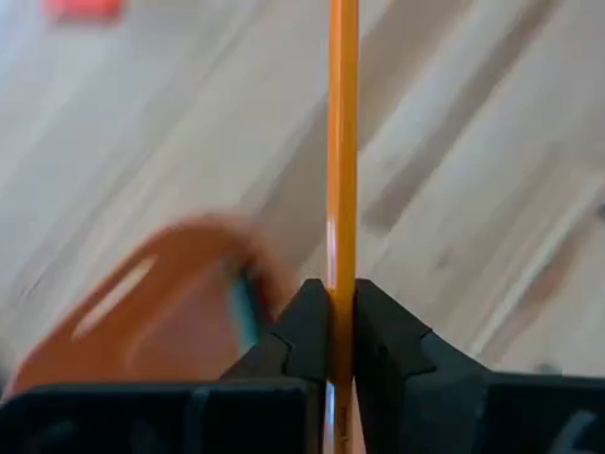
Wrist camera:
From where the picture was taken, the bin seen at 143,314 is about 25 cm away.
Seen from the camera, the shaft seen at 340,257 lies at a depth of 9 cm.
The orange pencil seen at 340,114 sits 9 cm from the camera.
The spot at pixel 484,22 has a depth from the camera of 26 cm.
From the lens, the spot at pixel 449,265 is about 25 cm away.
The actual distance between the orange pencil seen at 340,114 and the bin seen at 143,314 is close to 21 cm.
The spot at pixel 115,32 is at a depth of 26 cm.
